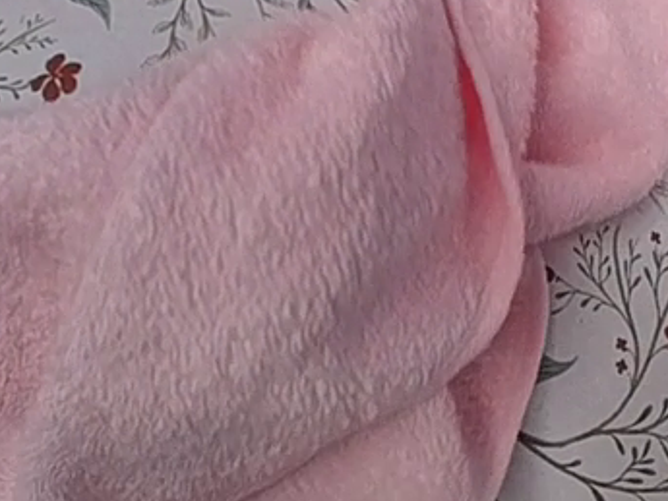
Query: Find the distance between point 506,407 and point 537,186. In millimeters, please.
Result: Going straight from point 506,407 to point 537,186 covers 57 millimeters.
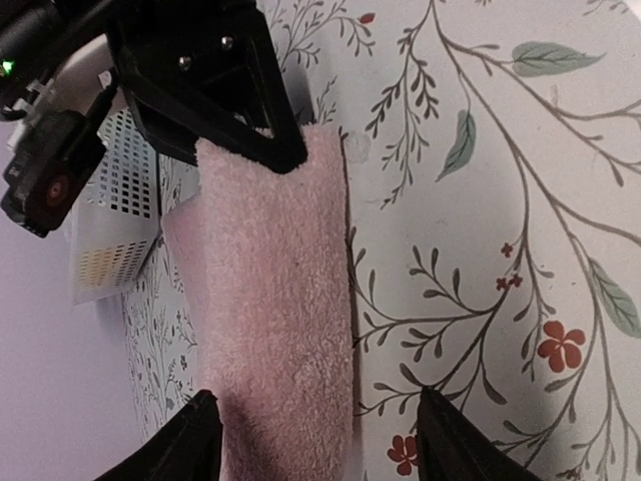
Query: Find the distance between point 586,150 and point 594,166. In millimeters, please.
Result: Going straight from point 586,150 to point 594,166 covers 6 millimeters.
